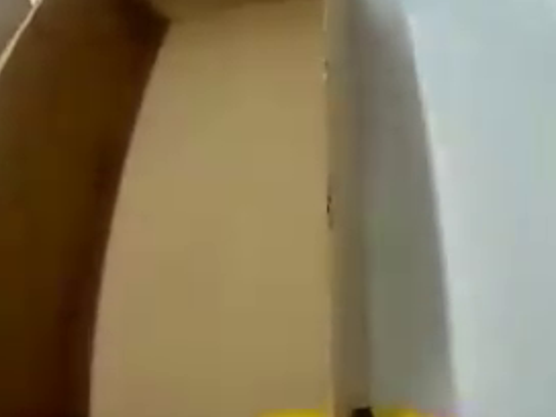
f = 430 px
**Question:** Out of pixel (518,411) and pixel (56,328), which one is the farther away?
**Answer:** pixel (56,328)

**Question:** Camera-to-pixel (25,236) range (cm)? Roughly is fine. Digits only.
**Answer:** 18

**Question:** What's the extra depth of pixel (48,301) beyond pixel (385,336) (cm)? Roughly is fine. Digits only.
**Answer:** 3

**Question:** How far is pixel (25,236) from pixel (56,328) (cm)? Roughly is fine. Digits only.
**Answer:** 5

